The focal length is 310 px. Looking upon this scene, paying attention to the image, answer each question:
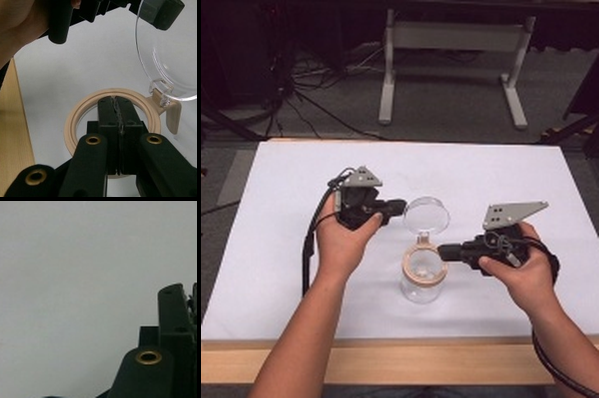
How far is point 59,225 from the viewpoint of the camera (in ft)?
1.202

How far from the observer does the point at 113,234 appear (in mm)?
359

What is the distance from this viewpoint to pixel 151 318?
27.5cm

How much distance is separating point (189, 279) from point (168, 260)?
0.111ft

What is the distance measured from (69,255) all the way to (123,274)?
0.196 feet

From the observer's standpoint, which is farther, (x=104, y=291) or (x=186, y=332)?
(x=104, y=291)

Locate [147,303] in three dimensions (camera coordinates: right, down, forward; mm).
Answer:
(46, 3, 288)

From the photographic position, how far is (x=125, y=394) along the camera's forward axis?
6.4 cm

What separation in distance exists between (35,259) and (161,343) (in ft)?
0.846

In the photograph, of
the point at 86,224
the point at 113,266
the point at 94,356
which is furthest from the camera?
the point at 86,224

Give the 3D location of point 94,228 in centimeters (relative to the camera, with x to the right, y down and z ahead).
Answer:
(-0.2, -8.2, 36.6)

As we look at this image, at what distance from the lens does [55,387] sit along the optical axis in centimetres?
22.9

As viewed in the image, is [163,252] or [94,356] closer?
[94,356]

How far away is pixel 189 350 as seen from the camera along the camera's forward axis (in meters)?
0.081

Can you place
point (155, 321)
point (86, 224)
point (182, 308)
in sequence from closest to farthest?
point (182, 308) < point (155, 321) < point (86, 224)

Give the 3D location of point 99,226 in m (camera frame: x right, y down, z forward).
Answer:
(0.003, -0.084, 0.368)

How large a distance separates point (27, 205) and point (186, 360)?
1.146 feet

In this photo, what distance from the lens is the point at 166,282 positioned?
1.013 feet

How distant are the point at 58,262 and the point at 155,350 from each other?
25.5 centimetres

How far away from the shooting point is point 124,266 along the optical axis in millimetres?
322

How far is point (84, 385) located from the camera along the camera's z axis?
0.230 meters

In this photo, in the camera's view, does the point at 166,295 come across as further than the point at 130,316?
No

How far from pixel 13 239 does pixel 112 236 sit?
0.335 ft
